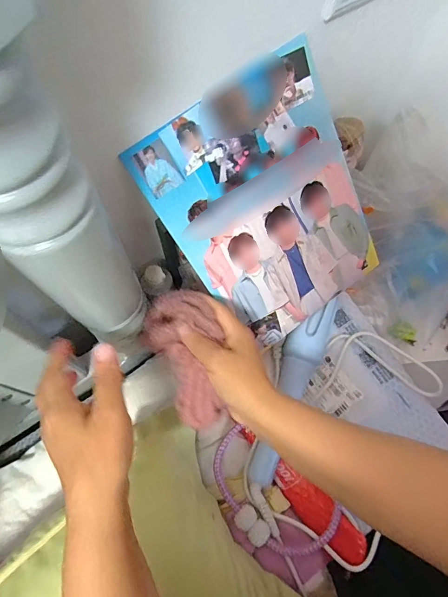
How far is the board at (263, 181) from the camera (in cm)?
40.5
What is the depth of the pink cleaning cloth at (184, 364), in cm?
38.7
